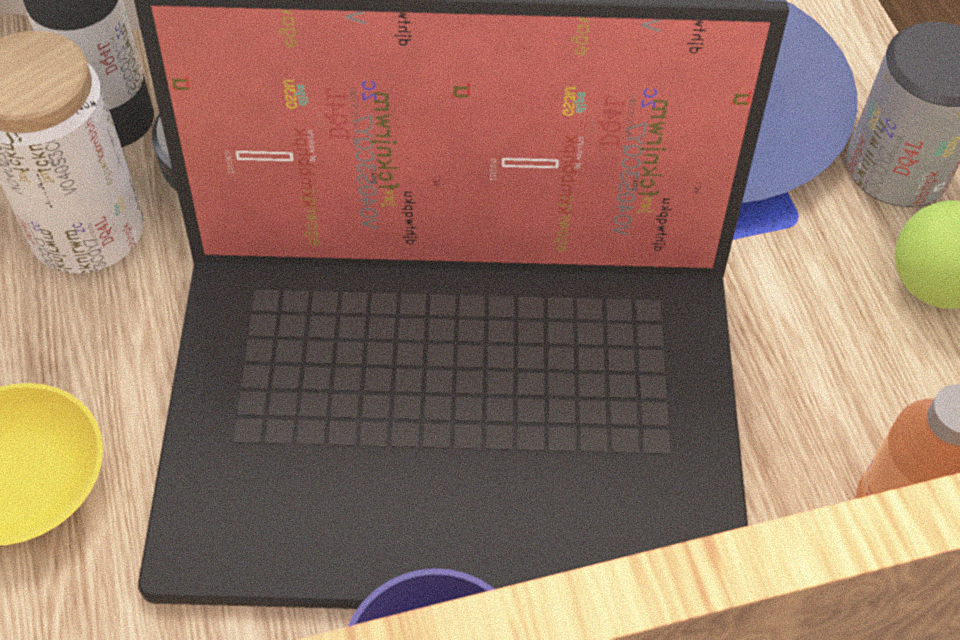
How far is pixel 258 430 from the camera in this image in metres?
0.78

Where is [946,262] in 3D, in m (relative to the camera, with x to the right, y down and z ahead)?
(0.291, -0.036, 0.804)

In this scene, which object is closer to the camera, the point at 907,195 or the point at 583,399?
the point at 583,399

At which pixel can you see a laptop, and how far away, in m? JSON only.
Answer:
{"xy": [449, 287], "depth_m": 0.839}

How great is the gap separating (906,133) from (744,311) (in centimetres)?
15.5

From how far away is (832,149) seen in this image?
0.90m

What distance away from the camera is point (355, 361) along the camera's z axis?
806mm

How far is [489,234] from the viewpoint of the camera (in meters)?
0.82

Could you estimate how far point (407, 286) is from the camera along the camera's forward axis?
2.753ft

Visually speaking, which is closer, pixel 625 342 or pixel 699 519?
pixel 699 519

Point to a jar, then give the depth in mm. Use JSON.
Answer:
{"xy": [63, 156], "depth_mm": 757}

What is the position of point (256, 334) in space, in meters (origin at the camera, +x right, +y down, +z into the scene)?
(-0.142, 0.009, 0.816)

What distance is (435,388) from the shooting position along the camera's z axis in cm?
79.6

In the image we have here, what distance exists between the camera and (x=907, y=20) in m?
1.46

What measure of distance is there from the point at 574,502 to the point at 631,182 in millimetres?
196

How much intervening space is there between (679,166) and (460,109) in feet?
0.45

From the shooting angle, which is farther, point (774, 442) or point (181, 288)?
point (181, 288)

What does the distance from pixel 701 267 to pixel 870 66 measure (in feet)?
0.83

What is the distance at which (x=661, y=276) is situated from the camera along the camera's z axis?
2.777 ft
